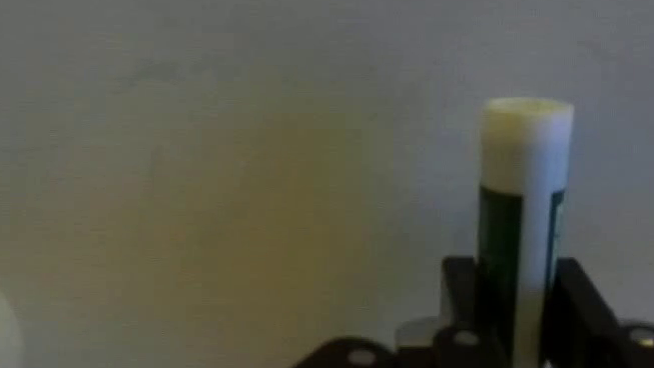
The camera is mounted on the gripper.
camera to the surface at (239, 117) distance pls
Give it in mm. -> 180 millimeters
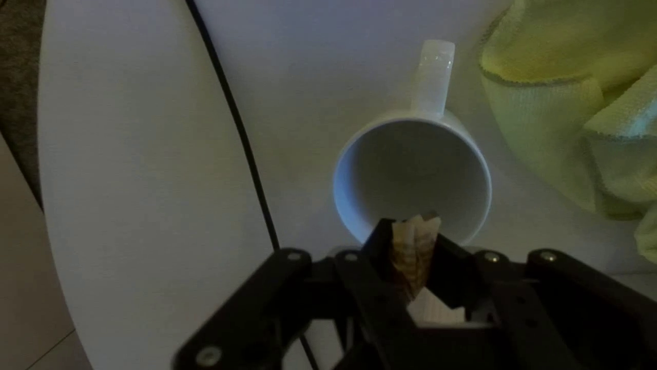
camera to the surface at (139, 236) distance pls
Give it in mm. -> 425 millimeters
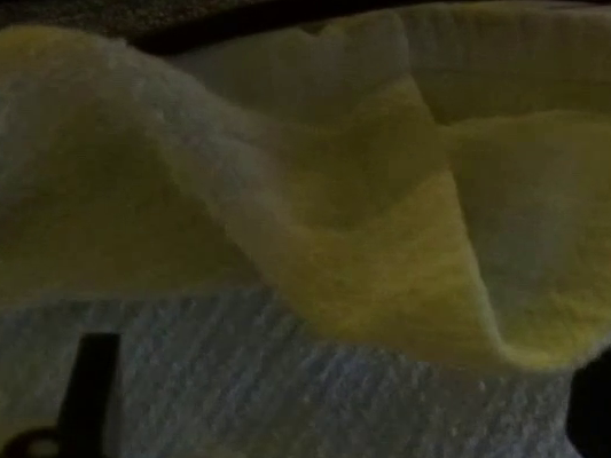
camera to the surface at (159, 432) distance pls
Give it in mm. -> 179 millimeters
